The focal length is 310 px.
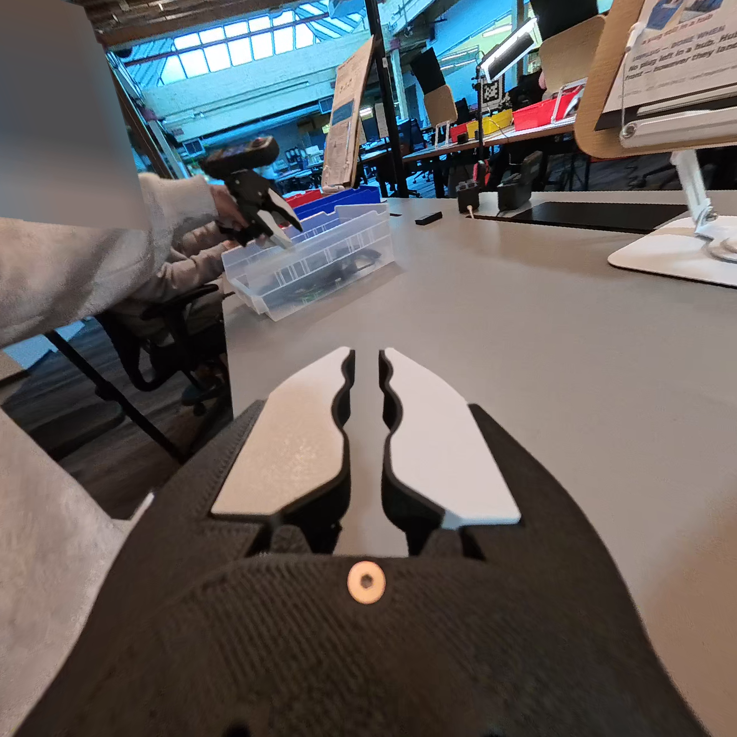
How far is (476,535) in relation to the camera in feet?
0.202

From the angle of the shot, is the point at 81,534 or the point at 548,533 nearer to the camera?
the point at 548,533

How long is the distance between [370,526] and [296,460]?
156mm

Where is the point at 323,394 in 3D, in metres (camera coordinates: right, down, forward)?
(-0.014, 0.008, 0.099)

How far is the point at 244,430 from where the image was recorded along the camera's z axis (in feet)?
0.278

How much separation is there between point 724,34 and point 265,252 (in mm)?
646

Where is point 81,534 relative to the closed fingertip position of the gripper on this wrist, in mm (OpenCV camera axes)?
(-221, 135, 93)

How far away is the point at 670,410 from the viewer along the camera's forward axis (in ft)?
0.698

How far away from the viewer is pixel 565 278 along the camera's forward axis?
0.386 meters

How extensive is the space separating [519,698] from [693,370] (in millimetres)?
299

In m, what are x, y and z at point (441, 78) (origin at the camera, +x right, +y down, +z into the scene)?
(0.520, -2.066, 2.200)

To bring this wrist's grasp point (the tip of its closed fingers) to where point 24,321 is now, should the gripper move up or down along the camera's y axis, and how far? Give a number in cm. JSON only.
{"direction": "up", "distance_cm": 4.8}

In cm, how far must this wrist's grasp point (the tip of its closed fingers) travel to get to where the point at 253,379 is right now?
29.5

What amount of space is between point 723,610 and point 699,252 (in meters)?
0.379

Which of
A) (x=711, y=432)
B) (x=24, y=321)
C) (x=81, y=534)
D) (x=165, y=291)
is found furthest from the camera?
(x=165, y=291)

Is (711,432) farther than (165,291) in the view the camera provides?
No

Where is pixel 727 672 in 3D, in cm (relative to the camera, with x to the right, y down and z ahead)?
(14.0, 11.9, 12.1)

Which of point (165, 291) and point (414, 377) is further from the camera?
point (165, 291)

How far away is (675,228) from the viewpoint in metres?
0.398

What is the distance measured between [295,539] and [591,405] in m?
0.251

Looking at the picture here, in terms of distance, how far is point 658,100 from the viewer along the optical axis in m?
0.276

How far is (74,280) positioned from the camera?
1.264 ft

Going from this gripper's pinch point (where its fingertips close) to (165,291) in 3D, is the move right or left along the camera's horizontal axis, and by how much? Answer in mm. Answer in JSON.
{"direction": "left", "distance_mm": 619}

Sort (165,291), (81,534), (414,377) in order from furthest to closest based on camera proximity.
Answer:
(165,291)
(81,534)
(414,377)

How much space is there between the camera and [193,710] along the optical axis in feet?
0.125

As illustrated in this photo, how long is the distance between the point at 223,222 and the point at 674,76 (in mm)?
587

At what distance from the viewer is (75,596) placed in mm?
213
